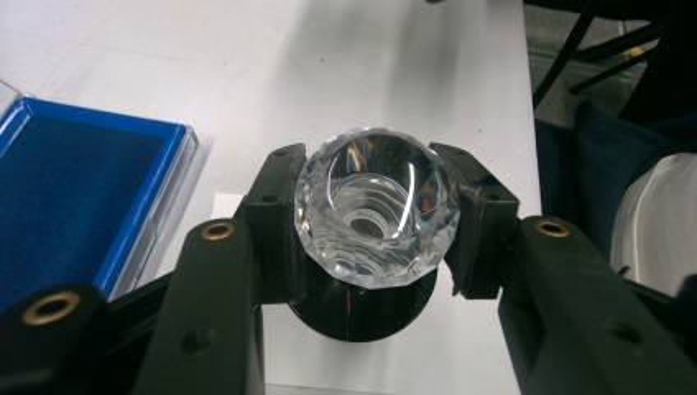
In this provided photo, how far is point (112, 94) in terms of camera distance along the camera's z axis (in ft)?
0.653

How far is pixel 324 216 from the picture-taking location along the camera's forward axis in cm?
7.6

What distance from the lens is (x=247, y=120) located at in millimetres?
196

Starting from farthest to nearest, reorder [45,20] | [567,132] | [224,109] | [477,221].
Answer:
[567,132] → [45,20] → [224,109] → [477,221]

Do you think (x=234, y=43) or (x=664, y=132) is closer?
(x=234, y=43)

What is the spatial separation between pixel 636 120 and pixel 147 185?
18.14 inches

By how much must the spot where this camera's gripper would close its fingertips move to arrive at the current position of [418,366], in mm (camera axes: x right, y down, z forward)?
(24, 75, 41)

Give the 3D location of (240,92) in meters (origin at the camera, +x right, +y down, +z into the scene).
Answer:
(-0.062, -0.060, 0.205)

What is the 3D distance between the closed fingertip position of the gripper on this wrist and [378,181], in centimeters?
2.8

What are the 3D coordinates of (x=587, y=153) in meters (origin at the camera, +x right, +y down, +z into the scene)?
(0.172, -0.032, 0.255)

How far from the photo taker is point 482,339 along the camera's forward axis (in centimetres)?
15.5

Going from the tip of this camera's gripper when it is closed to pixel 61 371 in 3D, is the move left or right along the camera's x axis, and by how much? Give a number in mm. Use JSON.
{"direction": "left", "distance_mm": 42}

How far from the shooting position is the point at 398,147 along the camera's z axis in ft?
0.263

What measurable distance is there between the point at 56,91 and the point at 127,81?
0.122ft

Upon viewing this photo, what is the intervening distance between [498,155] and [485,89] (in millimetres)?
47

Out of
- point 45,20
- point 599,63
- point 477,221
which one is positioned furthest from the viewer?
point 599,63

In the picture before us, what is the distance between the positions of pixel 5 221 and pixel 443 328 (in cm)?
19.1

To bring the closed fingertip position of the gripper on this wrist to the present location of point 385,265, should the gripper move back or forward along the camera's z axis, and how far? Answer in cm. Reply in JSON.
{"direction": "back", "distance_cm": 3.4}

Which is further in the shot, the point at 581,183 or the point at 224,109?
the point at 581,183

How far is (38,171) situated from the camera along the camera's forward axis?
6.26 inches

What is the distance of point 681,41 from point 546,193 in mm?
217

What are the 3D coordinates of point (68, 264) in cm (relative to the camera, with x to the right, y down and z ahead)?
(-11.3, 2.7, 14.2)

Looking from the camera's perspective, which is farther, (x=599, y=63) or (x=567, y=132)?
(x=599, y=63)

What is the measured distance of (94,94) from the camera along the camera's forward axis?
0.198m

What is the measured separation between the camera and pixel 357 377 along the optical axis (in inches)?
5.71

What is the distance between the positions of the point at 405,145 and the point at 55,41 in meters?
0.246

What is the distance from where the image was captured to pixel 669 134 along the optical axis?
0.968ft
